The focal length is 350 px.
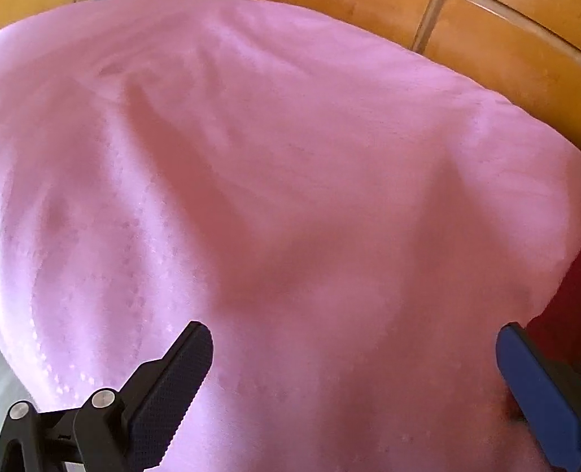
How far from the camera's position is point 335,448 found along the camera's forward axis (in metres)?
0.14

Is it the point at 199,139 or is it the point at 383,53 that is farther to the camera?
the point at 383,53

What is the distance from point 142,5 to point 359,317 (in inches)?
20.71

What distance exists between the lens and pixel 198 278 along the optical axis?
184 millimetres

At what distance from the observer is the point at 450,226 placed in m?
0.23

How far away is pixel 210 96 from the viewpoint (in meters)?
0.29

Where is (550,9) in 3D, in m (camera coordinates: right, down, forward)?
(0.392, -0.367, 0.352)

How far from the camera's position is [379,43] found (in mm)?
438

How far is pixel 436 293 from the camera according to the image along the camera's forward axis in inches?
7.65

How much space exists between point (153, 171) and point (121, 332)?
115mm

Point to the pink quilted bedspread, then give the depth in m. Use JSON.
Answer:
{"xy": [271, 192], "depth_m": 0.232}

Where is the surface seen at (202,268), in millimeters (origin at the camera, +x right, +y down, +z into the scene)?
(-49, 18, 187)

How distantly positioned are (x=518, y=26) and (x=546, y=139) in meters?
0.22

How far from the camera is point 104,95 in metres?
0.28

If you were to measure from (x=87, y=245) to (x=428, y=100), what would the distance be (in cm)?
35.1

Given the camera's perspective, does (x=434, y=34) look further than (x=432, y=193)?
Yes

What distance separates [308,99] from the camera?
0.30 metres

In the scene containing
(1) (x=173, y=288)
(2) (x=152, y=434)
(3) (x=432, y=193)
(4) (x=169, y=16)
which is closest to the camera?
(2) (x=152, y=434)
